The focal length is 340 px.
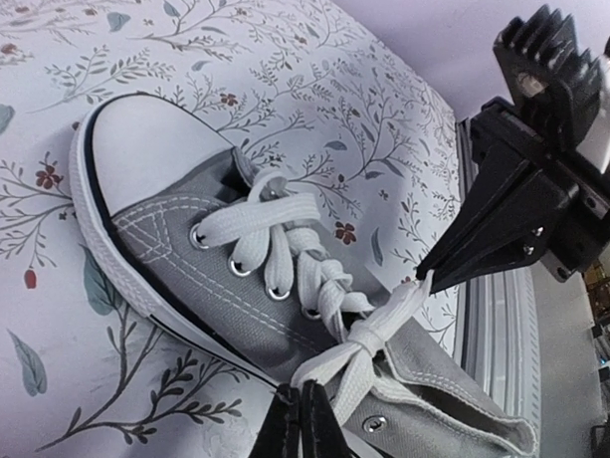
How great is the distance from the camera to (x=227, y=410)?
4.96 inches

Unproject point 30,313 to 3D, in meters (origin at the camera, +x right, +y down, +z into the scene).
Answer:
(-0.105, 0.033, 0.098)

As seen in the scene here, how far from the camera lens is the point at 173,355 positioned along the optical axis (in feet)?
0.412

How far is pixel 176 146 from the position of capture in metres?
0.122

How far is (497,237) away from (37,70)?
0.264 metres

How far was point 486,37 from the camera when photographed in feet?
1.641

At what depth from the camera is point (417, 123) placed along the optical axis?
40.7 cm

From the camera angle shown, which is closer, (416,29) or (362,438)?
(362,438)

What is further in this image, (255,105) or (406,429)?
(255,105)

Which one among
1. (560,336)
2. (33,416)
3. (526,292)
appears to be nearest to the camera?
(33,416)

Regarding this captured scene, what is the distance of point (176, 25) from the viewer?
233 millimetres

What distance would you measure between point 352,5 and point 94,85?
0.546 metres

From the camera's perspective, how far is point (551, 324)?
38.2 centimetres

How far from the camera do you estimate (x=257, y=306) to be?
11.2 centimetres

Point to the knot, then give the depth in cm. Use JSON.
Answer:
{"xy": [367, 335], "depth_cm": 10.4}

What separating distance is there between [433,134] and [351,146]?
20.1 centimetres

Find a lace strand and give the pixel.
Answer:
(355, 382)

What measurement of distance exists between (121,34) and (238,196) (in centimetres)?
17.8

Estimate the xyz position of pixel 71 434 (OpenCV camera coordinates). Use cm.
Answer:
(-8.4, 7.4, 8.7)
